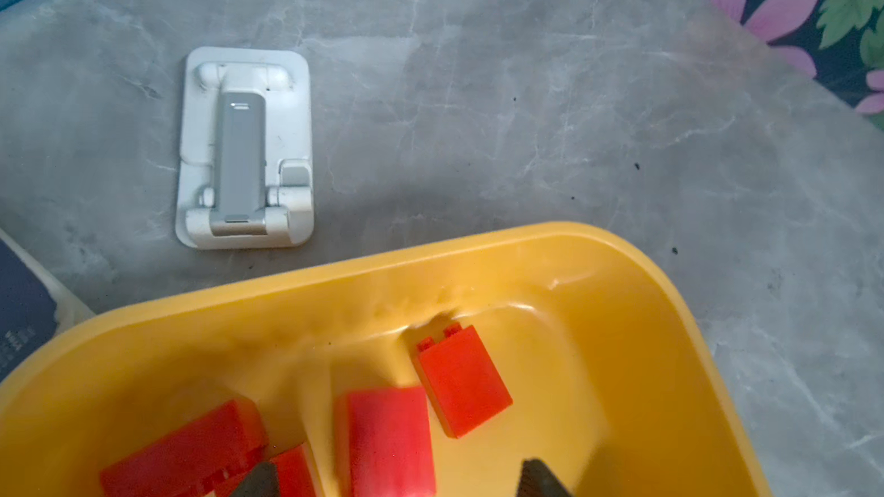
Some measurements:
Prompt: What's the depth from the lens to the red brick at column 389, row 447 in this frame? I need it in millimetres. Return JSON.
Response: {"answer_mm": 151}

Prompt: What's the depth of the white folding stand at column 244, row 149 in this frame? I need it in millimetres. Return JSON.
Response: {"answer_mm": 185}

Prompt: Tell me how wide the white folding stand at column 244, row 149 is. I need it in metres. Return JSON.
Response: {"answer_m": 0.065}

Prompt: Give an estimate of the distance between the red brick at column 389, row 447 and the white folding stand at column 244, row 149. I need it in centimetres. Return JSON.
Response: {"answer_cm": 14.4}

